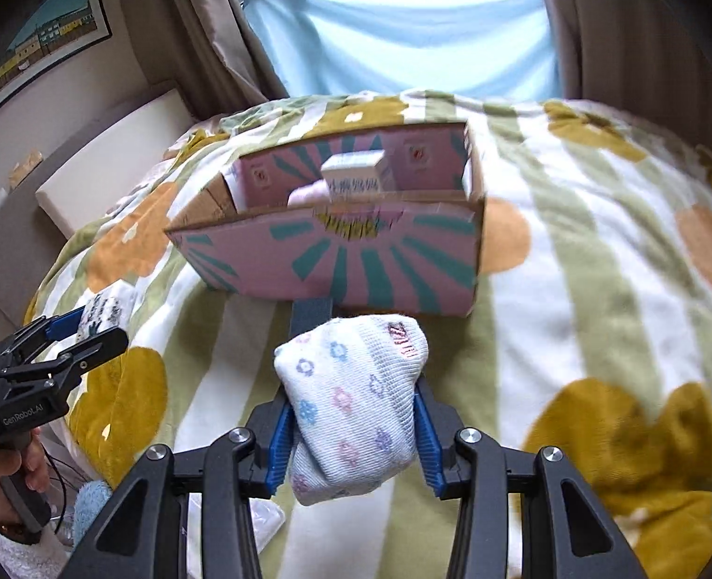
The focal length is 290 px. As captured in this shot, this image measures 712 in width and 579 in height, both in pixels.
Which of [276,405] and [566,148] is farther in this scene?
[566,148]

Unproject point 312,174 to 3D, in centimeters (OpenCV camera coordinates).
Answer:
(-5.6, -15.2, 35.4)

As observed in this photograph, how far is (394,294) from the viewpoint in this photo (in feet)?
0.75

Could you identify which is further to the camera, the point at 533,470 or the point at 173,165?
the point at 173,165

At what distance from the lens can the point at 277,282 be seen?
0.874 ft

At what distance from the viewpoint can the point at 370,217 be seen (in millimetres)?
179

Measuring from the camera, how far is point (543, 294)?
202 millimetres

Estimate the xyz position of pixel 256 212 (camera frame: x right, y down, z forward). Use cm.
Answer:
(-7.6, -6.0, 20.5)

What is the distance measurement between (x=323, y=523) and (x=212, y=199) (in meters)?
0.37

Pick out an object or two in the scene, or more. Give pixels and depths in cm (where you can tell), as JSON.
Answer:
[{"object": "box", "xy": [342, 264], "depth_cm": 22.0}, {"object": "rolled white floral sock", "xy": [353, 400], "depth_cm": 8.8}, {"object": "light blue fuzzy cloth", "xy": [88, 508]}]

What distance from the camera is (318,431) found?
0.08 m

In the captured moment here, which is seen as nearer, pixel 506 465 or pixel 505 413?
pixel 506 465

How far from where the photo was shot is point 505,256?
24.5cm

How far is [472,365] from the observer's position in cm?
19.7

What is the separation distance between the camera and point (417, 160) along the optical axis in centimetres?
29.5

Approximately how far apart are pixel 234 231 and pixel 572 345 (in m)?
0.28

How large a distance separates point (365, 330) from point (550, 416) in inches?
5.82

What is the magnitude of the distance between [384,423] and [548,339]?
0.17m
